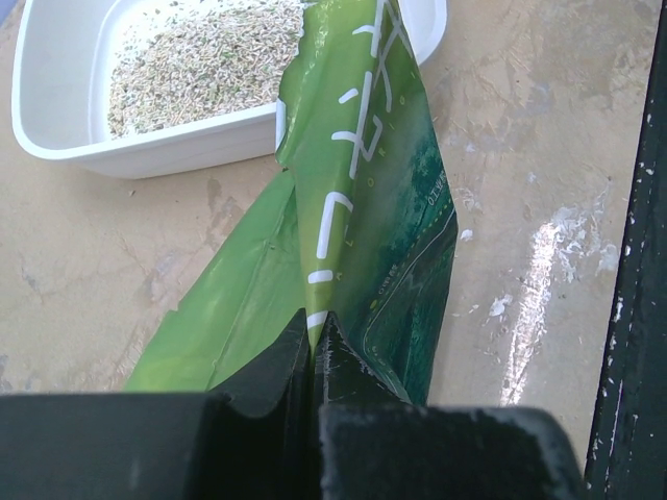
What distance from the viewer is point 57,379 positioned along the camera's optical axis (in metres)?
0.333

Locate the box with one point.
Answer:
[63, 146]

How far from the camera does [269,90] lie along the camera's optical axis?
37.7 cm

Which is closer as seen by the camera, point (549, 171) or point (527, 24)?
point (549, 171)

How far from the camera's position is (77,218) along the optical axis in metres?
0.381

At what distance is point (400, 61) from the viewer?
6.40 inches

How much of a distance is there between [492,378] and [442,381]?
0.034 meters

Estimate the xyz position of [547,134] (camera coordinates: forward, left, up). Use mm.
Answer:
(329, -169, 97)

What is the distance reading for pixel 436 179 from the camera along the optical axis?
20.4cm

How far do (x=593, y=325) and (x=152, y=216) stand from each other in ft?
1.205

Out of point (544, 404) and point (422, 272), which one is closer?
point (422, 272)

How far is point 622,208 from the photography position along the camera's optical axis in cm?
30.1

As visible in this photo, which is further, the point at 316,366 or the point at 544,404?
the point at 544,404

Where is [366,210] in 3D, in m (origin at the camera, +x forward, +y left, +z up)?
(0.163, -0.010, 0.017)

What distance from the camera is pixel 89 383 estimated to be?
1.074 ft

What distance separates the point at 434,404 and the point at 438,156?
0.567 ft

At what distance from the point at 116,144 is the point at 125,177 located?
0.236 ft

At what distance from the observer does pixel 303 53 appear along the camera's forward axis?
0.155 m
